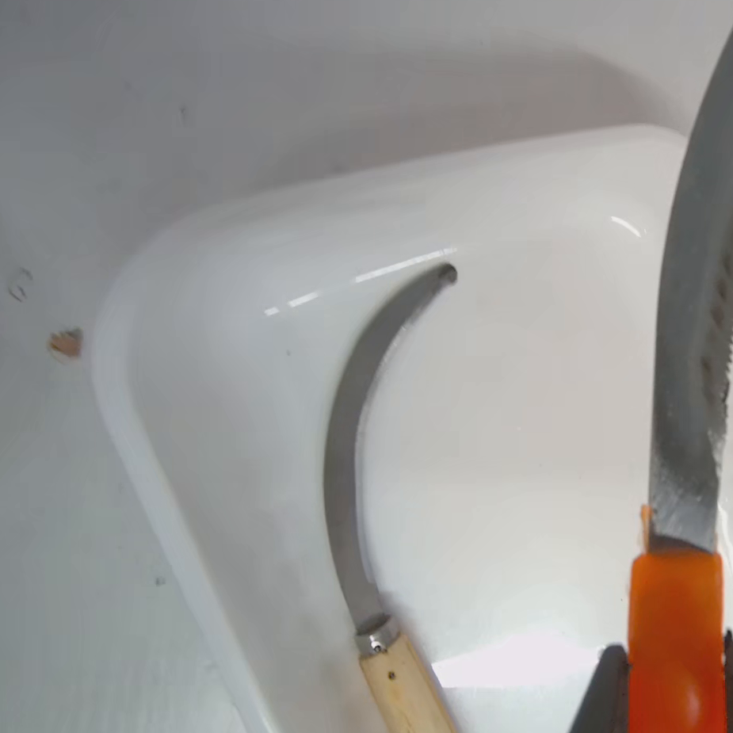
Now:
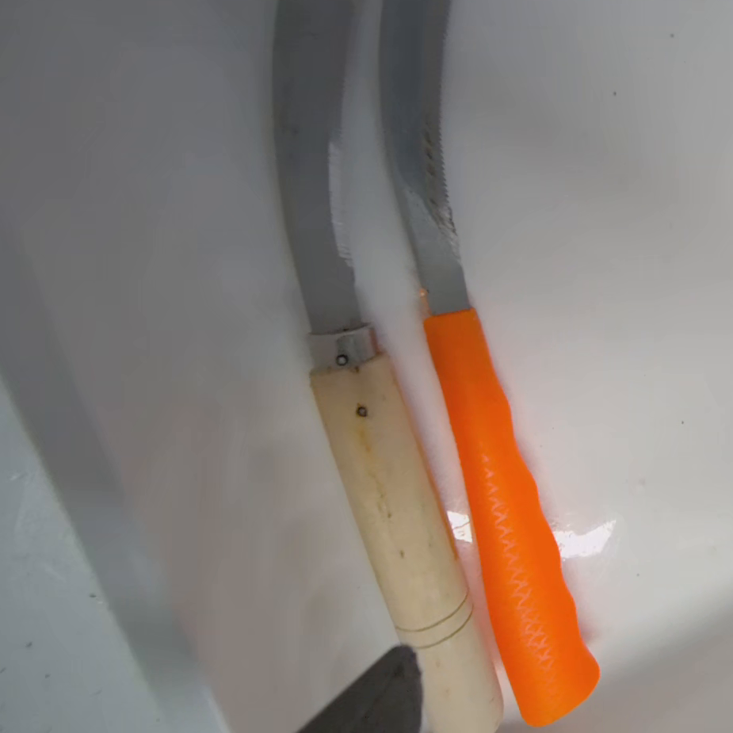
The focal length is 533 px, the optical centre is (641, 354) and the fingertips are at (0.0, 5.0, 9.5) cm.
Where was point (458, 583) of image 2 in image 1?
out of view
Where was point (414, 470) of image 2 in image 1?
[427, 702]
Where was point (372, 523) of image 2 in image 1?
out of view
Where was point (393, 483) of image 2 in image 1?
[415, 715]
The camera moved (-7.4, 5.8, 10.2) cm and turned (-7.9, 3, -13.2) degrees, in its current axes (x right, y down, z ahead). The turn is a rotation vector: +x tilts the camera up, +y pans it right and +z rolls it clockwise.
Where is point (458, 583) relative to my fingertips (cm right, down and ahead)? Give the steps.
Same point in image 1: out of view, so can't triangulate
Estimated depth ≈ 17.5 cm
Right of the camera ≈ -6.1 cm
Down from the camera ≈ 7.1 cm
Offset = (right, down, depth) − fingertips = (-6.1, 7.1, 17.5) − (0.0, 5.0, 9.5) = (-6.1, 2.1, 8.0) cm
Between the fingers? no
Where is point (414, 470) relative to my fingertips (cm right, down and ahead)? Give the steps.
Same point in image 1: (427, 702)
Lens distortion: small, but non-square pixels can throw off triangulation
Estimated depth ≈ 16.0 cm
Right of the camera ≈ -6.9 cm
Down from the camera ≈ 3.3 cm
Offset = (right, down, depth) − fingertips = (-6.9, 3.3, 16.0) − (0.0, 5.0, 9.5) = (-6.9, -1.7, 6.5) cm
Between the fingers? no
